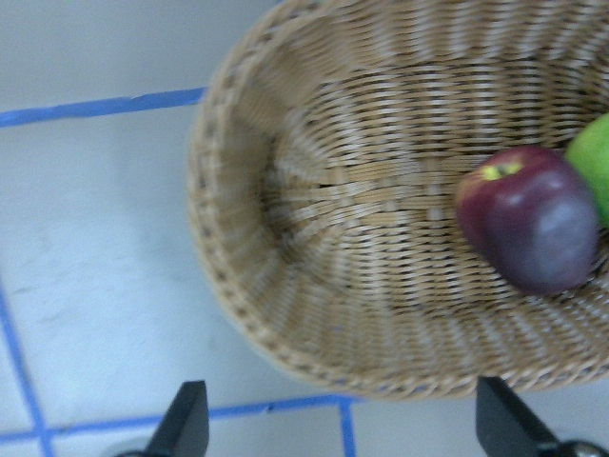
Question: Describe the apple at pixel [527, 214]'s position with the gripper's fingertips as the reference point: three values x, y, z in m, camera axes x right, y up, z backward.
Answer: (0.107, 0.066, -0.076)

